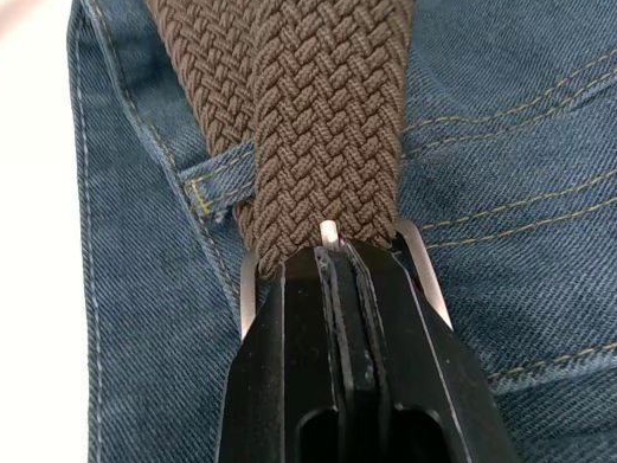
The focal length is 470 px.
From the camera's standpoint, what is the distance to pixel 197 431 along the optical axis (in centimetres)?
8.6

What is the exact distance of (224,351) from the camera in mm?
96

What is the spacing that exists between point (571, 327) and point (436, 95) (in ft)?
0.221

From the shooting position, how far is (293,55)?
0.091 meters

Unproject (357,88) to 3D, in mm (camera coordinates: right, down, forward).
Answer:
(10, -28, 90)

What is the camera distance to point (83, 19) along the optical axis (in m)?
0.130

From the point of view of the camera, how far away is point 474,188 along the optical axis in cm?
10.5

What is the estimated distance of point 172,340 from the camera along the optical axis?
0.323 feet

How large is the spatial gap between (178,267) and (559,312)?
81mm

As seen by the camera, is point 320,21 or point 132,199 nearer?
point 320,21

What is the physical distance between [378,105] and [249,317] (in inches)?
1.90

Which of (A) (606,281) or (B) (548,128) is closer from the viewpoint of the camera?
(A) (606,281)

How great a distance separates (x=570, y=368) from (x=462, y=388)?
1.36 inches

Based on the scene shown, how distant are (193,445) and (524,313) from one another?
66mm

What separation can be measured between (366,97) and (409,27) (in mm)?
16

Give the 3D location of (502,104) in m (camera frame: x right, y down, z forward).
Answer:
(0.050, -0.033, 0.119)

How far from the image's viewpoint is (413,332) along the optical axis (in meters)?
0.064

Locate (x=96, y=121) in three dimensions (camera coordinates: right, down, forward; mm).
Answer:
(-60, -31, 130)

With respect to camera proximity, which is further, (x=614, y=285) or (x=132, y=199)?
(x=132, y=199)

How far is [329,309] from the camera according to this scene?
0.067 m

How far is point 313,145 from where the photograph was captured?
9.3cm
